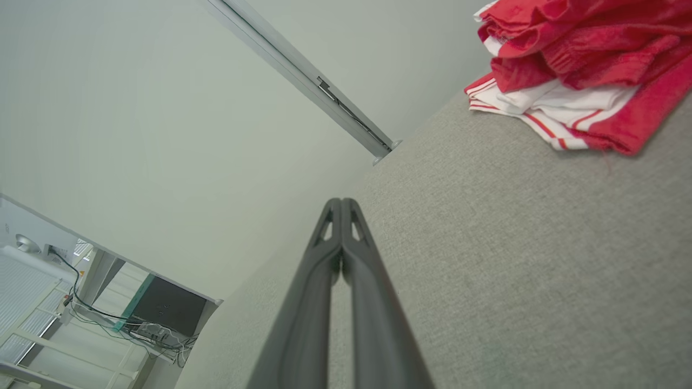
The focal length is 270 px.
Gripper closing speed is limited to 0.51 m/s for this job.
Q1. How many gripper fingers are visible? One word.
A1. two

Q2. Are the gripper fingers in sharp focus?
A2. no, they are blurry

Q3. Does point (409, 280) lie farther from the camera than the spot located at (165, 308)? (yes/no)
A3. no

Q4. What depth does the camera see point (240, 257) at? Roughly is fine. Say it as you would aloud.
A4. one hundred three centimetres

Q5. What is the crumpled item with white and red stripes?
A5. folded cloth

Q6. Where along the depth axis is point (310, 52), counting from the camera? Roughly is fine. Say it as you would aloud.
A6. sixty-one centimetres

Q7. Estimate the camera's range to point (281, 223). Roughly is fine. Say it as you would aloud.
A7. ninety-two centimetres

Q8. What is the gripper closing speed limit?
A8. 0.51 m/s

